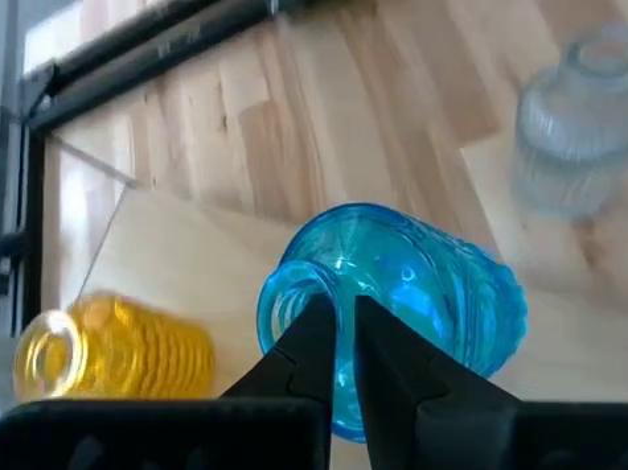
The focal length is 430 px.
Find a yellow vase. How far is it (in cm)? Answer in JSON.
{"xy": [110, 349], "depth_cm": 20.6}
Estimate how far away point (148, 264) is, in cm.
32.4
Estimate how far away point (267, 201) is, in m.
0.356
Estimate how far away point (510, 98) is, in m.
0.304
